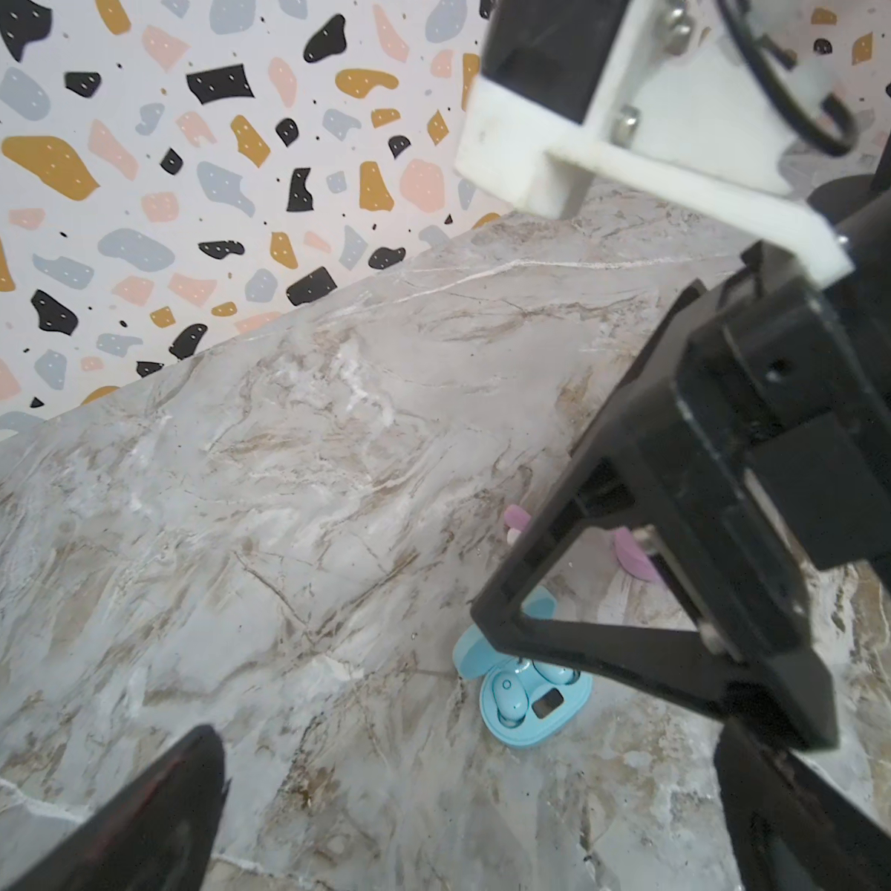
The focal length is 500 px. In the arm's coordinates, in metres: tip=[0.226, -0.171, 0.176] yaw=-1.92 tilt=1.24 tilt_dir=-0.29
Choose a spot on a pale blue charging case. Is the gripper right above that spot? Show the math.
Pale blue charging case: at (554, 700)
Where the gripper would land: (525, 884)
Gap right in the picture ~ 0.022 m
Gap up in the picture ~ 0.063 m
Picture right, in the arm's axes = (cos(yaw), sin(yaw)) = (cos(-1.92), sin(-1.92)) = (-0.342, -0.940)
Picture up, in the arm's axes = (-sin(yaw), cos(yaw)) = (0.940, -0.342)
Move = gap right * picture right + gap up * picture up = 0.022 * (-0.342, -0.940) + 0.063 * (0.940, -0.342) = (0.052, -0.042) m
Target = tip + move = (0.226, -0.171) + (0.052, -0.042) = (0.278, -0.213) m
Distance to move = sqrt(0.052**2 + (-0.042)**2) = 0.067 m
Lined up (within 0.02 m)? 0.067 >= 0.02, so no
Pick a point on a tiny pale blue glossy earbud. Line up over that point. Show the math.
Tiny pale blue glossy earbud: at (509, 697)
Where the gripper would land: (525, 884)
Gap right in the picture ~ 0.000 m
Gap up in the picture ~ 0.064 m
Picture right, in the arm's axes = (cos(yaw), sin(yaw)) = (cos(-1.92), sin(-1.92)) = (-0.342, -0.940)
Picture up, in the arm's axes = (-sin(yaw), cos(yaw)) = (0.940, -0.342)
Move = gap right * picture right + gap up * picture up = 0.000 * (-0.342, -0.940) + 0.064 * (0.940, -0.342) = (0.060, -0.022) m
Target = tip + move = (0.226, -0.171) + (0.060, -0.022) = (0.286, -0.193) m
Distance to move = sqrt(0.060**2 + (-0.022)**2) = 0.064 m
Lined up before the move (within 0.02 m)? 0.064 >= 0.02, so no
